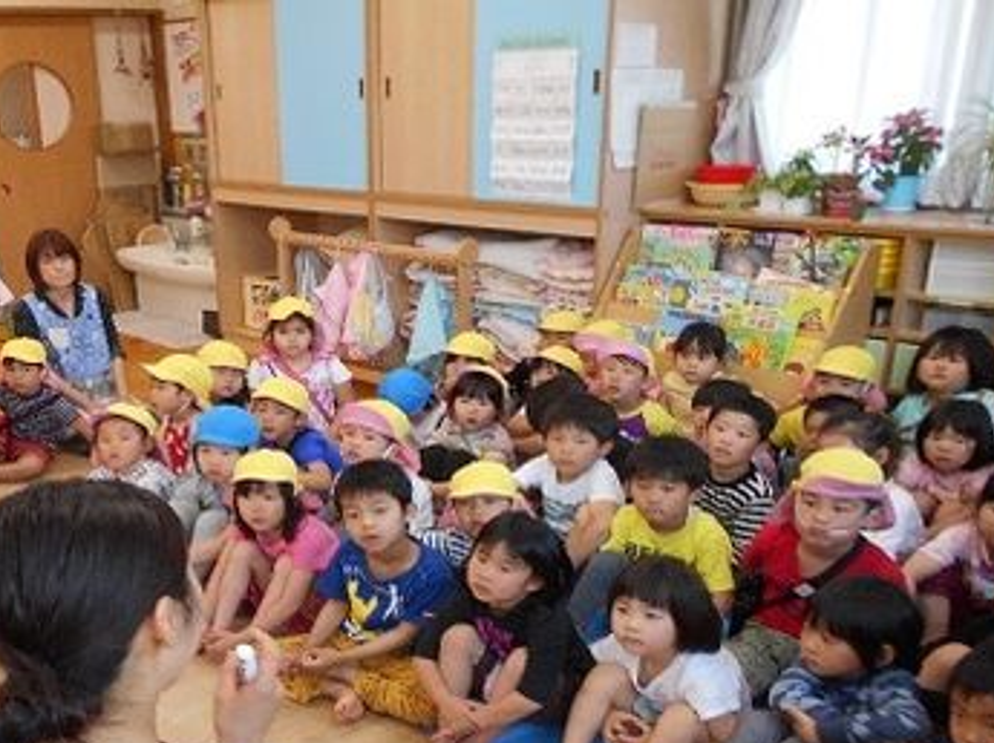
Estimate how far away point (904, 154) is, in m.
3.482
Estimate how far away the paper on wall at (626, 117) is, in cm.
369.1
